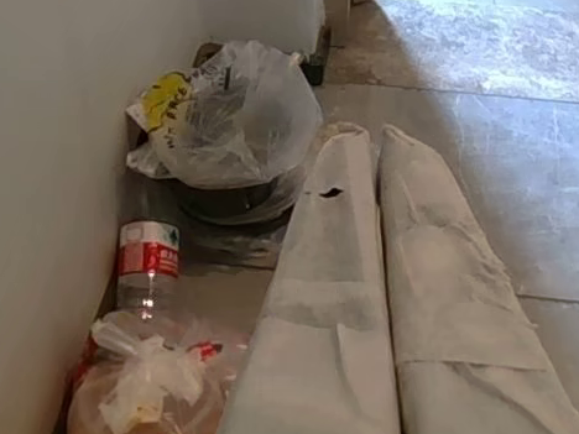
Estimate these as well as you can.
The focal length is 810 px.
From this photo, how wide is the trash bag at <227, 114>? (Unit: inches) 8.1
